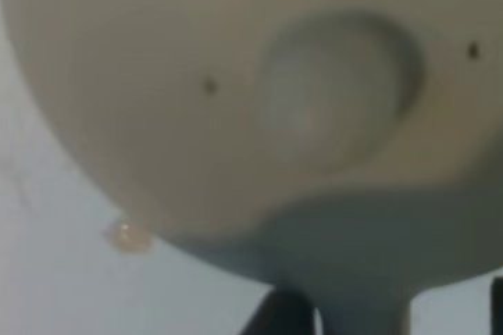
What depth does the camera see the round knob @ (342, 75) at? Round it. roughly 4 in
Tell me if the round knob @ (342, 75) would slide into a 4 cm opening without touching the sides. yes
